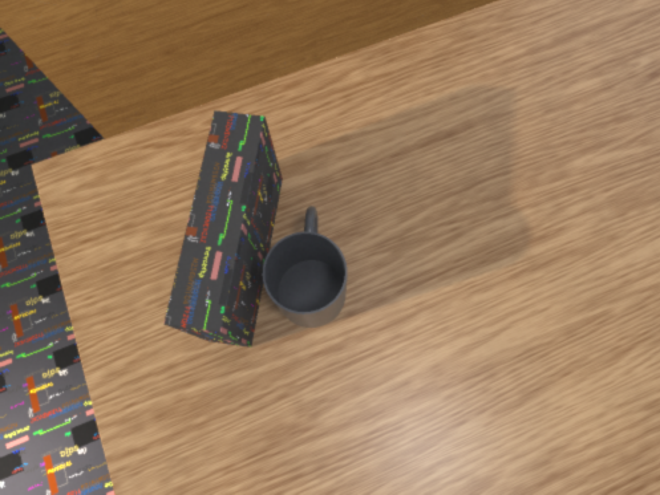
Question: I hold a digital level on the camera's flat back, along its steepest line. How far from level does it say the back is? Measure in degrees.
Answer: 16 degrees

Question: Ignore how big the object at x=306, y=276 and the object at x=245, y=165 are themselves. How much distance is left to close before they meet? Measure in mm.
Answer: 16 millimeters

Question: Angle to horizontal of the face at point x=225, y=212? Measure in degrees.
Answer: 0 degrees

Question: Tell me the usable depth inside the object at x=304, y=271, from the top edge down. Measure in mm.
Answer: 96 millimeters

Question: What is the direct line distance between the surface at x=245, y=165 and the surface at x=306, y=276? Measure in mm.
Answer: 160 millimeters

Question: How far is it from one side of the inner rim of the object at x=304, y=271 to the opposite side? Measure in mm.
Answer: 74 millimeters

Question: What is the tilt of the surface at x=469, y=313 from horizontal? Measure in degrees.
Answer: 0 degrees

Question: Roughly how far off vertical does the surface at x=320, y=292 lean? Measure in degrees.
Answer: 90 degrees

